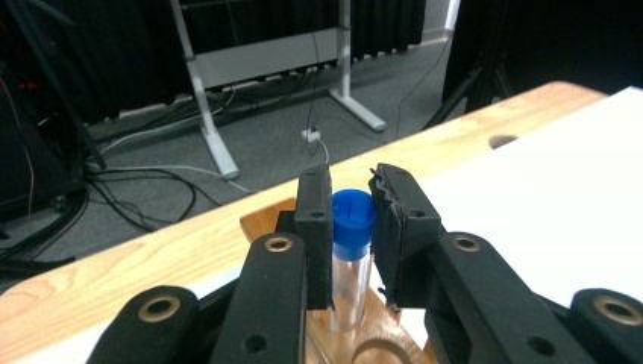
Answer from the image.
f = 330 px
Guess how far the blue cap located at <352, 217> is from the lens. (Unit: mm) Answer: 92 millimeters.
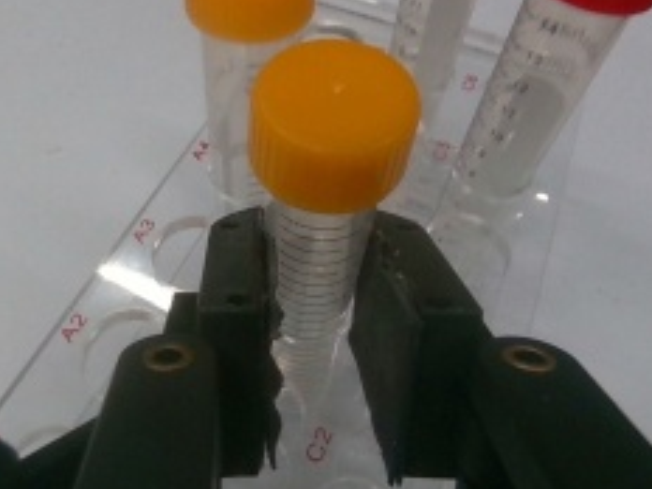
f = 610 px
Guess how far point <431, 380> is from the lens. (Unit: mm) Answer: 79 millimeters.
